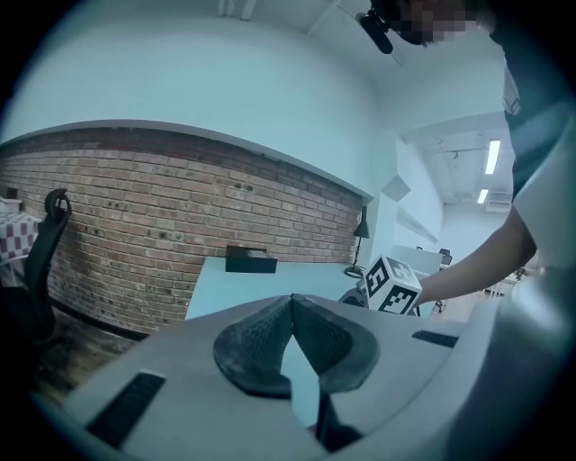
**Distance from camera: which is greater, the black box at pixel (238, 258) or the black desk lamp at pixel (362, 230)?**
the black desk lamp

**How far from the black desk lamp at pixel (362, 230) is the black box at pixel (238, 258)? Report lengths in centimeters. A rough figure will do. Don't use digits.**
eighty centimetres

